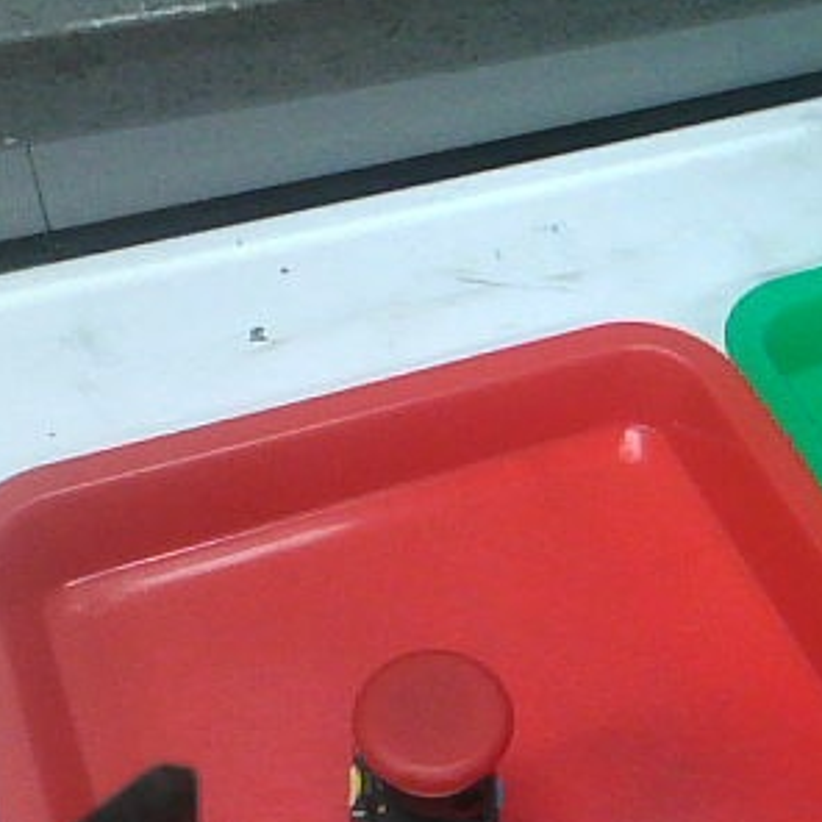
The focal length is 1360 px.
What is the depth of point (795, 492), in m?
0.44
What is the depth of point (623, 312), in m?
0.53
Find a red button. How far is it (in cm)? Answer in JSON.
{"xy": [434, 715], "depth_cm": 32.3}
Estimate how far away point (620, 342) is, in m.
0.47
